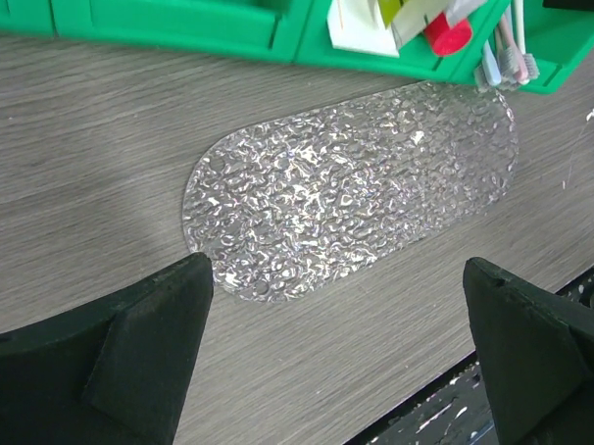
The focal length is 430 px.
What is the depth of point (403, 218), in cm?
32.9
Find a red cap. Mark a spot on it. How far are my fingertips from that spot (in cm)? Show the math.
Where the fingertips would meet: pixel (336, 263), depth ≈ 14.9 cm
Red cap: pixel (449, 38), depth ≈ 26.0 cm
Forward = object depth − fingertip depth = 26.0 − 14.9 = 11.1 cm
Right of the fingertips ≈ 6.8 cm
Down from the fingertips ≈ -12.5 cm
Total distance = √(forward² + right² + down²) = √(11.1² + 6.8² + (-12.5)²) = 18.0 cm
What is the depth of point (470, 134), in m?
0.360
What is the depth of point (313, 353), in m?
0.295
